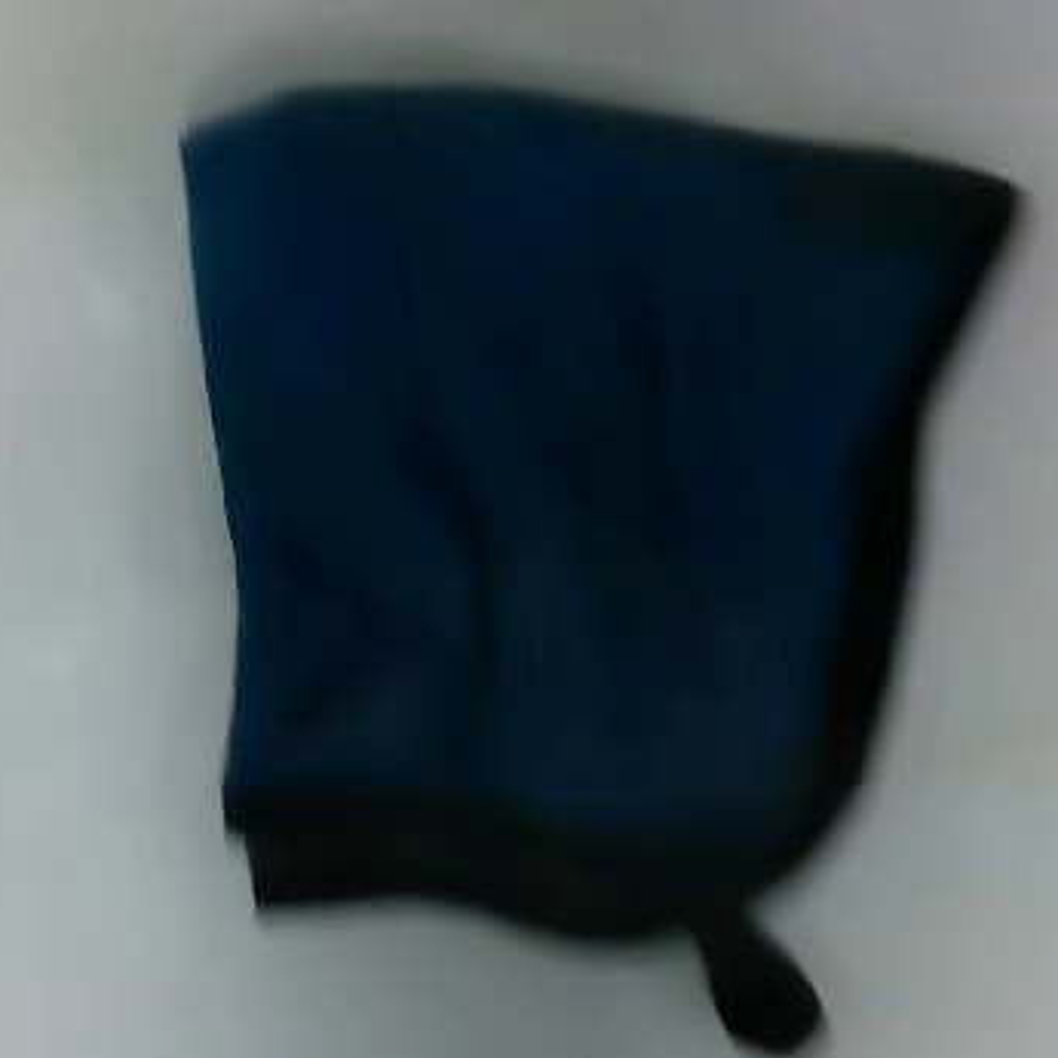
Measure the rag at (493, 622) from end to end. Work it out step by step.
Real span ≈ 11.8 cm
Opposite edges: (428, 900), (615, 109)
Apparent span = √((615 - 428)² + (900 - 109)²) = 813 px
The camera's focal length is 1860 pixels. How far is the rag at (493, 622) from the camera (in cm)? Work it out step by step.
Distance = focal length × real span / apparent span = 1860 × 11.8 / 813 = 27.0 cm
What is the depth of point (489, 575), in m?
0.271
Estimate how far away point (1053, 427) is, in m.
0.281
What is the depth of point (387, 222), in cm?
25.2
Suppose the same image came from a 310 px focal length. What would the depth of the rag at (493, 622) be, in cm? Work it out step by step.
Distance = focal length × real span / apparent span = 310 × 11.8 / 813 = 4.5 cm
